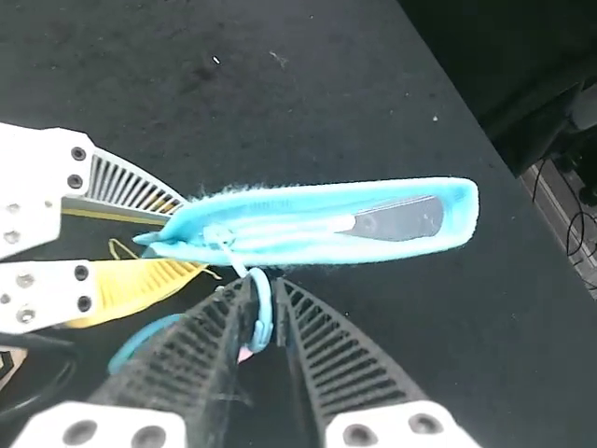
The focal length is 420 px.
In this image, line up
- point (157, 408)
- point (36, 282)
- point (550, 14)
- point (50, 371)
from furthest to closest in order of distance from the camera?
point (550, 14)
point (50, 371)
point (36, 282)
point (157, 408)

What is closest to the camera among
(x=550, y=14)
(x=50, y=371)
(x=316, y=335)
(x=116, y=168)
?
(x=316, y=335)

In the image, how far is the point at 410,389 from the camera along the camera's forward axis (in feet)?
0.288

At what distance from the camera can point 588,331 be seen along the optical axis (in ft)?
1.414

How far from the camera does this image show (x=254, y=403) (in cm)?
32.0

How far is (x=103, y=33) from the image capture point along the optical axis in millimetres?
389

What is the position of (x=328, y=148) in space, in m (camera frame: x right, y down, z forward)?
(0.036, -0.068, 0.413)

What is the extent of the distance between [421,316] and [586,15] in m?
0.434

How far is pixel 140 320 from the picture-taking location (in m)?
0.315

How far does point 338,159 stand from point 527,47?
1.210 ft

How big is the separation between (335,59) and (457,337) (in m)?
0.303

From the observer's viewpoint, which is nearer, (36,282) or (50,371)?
(36,282)

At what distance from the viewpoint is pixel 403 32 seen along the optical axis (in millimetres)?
494

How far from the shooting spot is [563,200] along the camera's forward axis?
1.447 m

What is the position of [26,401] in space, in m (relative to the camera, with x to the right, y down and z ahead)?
(-0.175, 0.121, 0.279)

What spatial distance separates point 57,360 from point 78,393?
0.027 metres

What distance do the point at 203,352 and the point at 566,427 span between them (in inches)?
16.92

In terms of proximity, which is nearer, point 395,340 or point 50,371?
point 50,371

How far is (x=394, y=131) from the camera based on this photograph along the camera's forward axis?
0.443 m

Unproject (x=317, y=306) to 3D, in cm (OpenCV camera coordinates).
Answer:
(0.7, 2.4, 11.7)

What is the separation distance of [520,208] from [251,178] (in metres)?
0.294

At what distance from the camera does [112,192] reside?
0.563 feet

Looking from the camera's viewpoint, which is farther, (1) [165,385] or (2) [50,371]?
(2) [50,371]
